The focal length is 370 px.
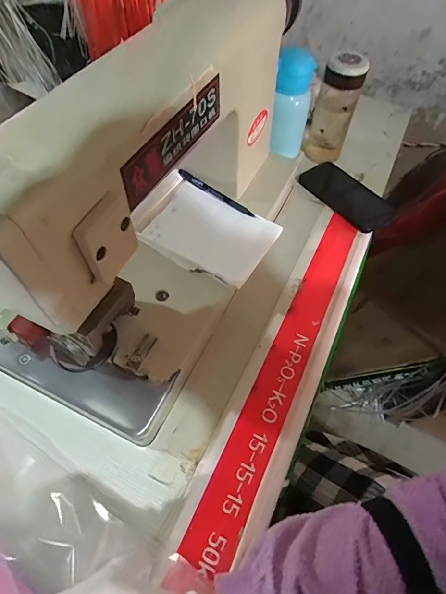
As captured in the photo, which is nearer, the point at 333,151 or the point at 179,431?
the point at 179,431

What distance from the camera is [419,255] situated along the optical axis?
2.980 feet

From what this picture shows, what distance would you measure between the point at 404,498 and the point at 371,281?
32.71 inches

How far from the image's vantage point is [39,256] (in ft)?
0.788

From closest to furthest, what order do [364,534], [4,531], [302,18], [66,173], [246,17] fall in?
[66,173] → [364,534] → [4,531] → [246,17] → [302,18]

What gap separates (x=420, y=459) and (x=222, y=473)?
87.9 cm

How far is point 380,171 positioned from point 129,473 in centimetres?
71.1

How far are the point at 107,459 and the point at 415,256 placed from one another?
84.0cm

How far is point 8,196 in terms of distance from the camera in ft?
0.714

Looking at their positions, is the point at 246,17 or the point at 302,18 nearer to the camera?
the point at 246,17

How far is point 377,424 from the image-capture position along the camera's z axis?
3.635 ft

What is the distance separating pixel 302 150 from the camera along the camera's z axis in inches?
27.94

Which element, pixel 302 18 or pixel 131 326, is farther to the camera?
pixel 302 18

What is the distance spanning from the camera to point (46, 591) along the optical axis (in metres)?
0.329

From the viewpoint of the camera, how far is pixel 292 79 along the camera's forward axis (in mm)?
594

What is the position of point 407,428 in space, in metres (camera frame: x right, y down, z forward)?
(0.556, 0.398, 1.105)

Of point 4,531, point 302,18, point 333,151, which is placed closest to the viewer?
point 4,531

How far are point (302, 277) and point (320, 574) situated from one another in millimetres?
364

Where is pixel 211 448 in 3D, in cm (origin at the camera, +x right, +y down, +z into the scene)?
(-1.3, 17.3, 41.9)

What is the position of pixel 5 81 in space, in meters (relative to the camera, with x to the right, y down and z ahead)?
(-0.792, -0.783, 1.331)

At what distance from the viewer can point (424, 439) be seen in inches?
42.89

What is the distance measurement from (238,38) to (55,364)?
0.492 metres

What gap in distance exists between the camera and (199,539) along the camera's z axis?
374 mm
